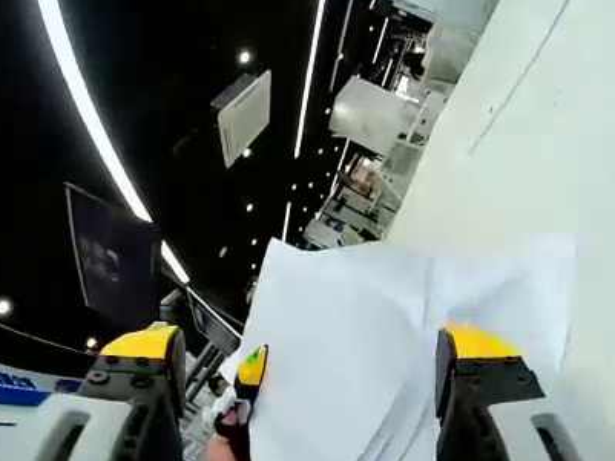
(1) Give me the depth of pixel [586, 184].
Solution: Roughly 0.101m
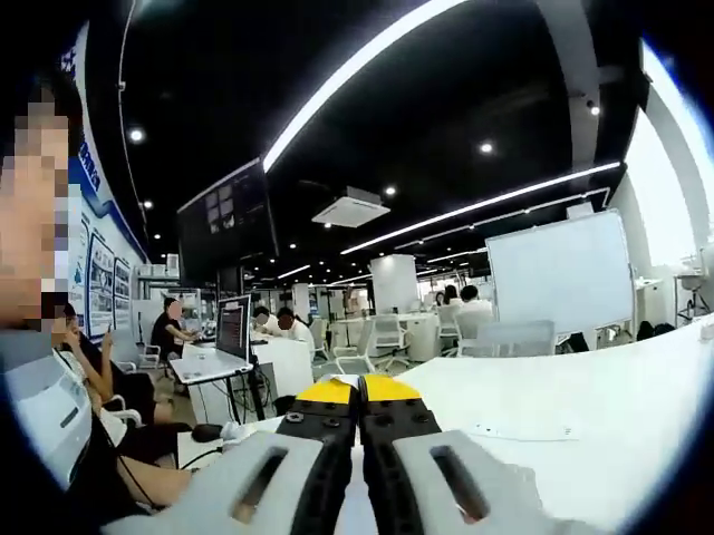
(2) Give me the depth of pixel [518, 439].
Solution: Roughly 0.302m
